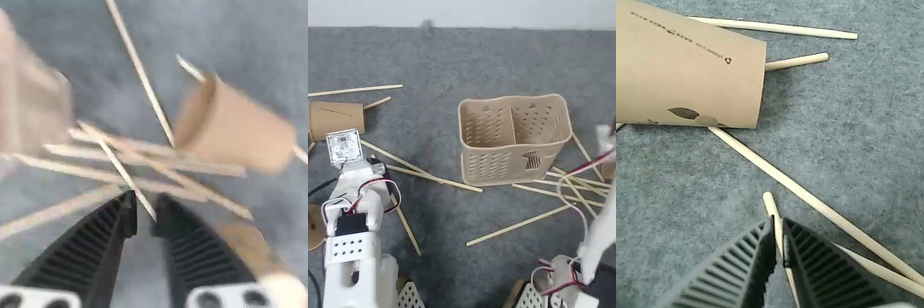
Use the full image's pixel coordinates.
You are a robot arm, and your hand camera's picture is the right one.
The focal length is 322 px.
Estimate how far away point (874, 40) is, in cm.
19.6
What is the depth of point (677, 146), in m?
0.16
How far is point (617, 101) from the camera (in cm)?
13.6
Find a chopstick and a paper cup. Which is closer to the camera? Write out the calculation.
Chopstick: at (771, 208), depth ≈ 15.5 cm
Paper cup: at (669, 71), depth ≈ 13.4 cm
Compare the depths: 13.4 < 15.5
Closer to the camera: paper cup
